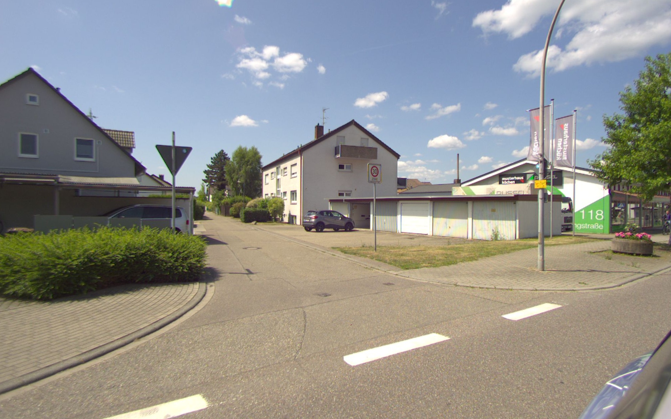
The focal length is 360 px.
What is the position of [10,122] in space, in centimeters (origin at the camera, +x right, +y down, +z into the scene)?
(-1879, -482, 2032)

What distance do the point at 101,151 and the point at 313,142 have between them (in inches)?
721

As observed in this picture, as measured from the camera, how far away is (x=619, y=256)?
12.0 m

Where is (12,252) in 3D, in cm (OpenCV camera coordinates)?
(-569, 73, 621)

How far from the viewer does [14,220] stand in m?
16.6

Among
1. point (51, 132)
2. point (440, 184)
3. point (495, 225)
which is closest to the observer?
point (495, 225)

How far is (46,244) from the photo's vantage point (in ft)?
19.6

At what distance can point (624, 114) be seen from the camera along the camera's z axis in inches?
638

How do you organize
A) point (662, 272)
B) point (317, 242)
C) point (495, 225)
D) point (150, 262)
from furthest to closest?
point (495, 225)
point (317, 242)
point (662, 272)
point (150, 262)

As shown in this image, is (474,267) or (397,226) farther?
(397,226)

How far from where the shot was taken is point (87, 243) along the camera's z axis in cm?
671

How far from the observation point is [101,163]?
22.8 meters

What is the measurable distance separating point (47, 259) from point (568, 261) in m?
12.7

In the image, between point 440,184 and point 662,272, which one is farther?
point 440,184

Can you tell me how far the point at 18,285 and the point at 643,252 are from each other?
1746 cm

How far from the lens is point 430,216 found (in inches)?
906

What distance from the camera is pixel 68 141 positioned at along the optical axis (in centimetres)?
2184

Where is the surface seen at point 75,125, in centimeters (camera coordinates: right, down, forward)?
(-1621, -506, 2201)

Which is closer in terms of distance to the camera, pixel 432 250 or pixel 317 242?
pixel 432 250

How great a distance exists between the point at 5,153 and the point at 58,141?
2.58m

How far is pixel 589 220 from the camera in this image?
2849cm

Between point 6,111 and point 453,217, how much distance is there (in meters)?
26.8

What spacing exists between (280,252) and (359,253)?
2.94 metres
